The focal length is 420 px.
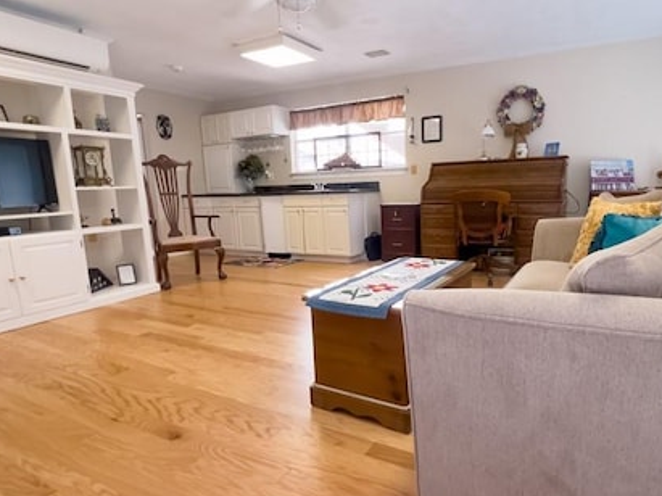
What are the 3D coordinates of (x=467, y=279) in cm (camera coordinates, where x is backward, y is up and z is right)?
(-195, -15, 67)

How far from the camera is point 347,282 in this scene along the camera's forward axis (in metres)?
1.75

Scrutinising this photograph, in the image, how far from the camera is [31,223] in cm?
349

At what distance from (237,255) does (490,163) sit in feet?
11.2

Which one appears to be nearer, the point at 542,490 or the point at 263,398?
the point at 542,490

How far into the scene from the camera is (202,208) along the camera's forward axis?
588 cm

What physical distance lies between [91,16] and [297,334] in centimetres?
283

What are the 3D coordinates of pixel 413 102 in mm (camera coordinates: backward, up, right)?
(-4822, 1694, 993)

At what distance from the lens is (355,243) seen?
4.78 meters

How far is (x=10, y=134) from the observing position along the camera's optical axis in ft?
10.4

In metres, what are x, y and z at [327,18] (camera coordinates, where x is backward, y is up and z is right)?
(-3.26, 1.76, 0.00)

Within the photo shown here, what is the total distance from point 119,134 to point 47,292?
1.36 m

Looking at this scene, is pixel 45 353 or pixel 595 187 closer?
pixel 45 353

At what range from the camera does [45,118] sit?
11.2 ft

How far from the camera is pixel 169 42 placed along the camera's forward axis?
3.85 metres

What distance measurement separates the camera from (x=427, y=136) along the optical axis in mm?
4778

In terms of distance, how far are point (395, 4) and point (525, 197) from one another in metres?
2.03

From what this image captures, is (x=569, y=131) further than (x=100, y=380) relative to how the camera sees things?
Yes

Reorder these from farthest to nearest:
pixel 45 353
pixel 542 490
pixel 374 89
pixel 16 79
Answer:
pixel 374 89 → pixel 16 79 → pixel 45 353 → pixel 542 490

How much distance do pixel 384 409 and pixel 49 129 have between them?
10.3 feet

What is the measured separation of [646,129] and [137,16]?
14.8ft

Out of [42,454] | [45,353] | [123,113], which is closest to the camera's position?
[42,454]

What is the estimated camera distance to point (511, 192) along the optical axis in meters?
3.87
